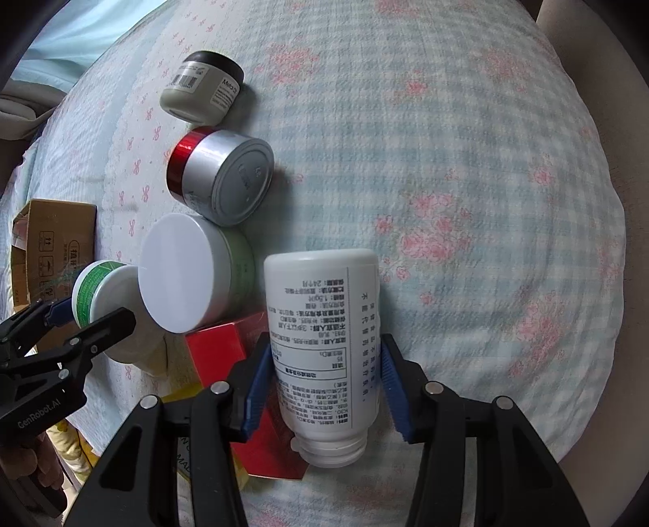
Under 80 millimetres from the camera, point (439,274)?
no

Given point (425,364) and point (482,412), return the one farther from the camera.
point (425,364)

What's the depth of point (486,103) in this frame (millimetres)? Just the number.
106

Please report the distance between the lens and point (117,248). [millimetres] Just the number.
186

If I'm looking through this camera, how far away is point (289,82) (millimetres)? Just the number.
135

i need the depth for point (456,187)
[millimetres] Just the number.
117

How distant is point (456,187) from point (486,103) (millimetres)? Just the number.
74

